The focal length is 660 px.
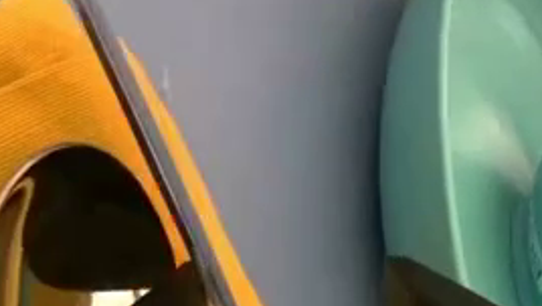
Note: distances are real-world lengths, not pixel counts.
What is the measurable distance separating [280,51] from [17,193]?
93 millimetres

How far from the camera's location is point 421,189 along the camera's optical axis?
177 millimetres

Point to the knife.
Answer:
(164,181)

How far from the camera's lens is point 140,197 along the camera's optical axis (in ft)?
0.415

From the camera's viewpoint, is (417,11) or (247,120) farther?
(417,11)

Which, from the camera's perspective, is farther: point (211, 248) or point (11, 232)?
point (211, 248)

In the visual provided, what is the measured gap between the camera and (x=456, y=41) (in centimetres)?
27.7

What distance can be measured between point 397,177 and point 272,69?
1.83 inches

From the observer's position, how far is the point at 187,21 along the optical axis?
0.156 meters

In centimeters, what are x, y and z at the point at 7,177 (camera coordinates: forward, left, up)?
(11.5, 4.8, -0.4)

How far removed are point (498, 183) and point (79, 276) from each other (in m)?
0.211

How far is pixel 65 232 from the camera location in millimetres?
117

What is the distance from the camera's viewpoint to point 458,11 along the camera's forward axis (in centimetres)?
27.9

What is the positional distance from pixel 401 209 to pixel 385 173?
0.050 feet

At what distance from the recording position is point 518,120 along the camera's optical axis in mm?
313

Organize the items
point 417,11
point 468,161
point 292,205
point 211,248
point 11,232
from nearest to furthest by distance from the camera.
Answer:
point 11,232, point 211,248, point 292,205, point 417,11, point 468,161

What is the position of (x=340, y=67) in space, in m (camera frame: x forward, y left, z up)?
(0.210, -0.022, 0.027)

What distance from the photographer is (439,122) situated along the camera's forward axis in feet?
0.578
